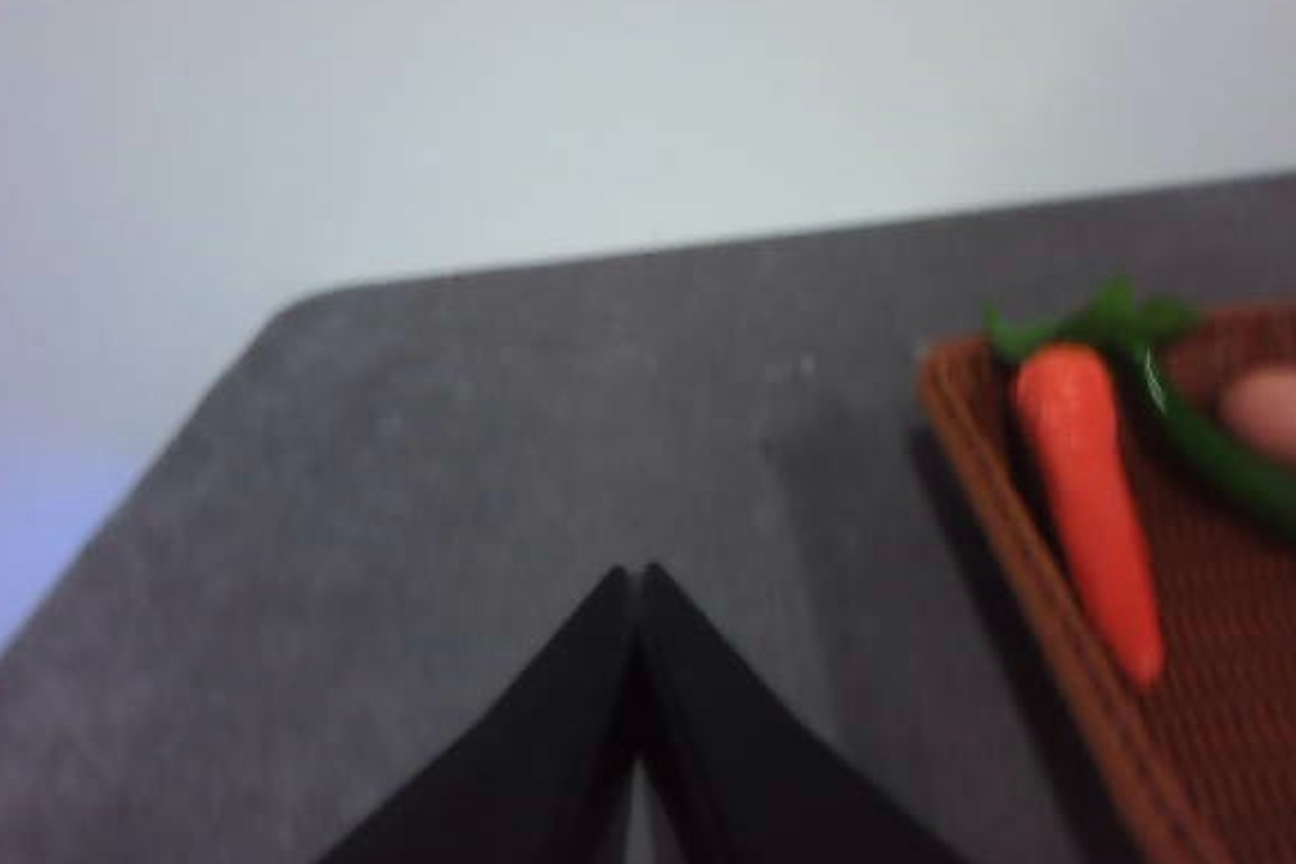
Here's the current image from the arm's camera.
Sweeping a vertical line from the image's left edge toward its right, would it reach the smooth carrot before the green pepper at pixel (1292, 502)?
yes

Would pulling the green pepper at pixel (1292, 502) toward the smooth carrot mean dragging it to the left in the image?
yes

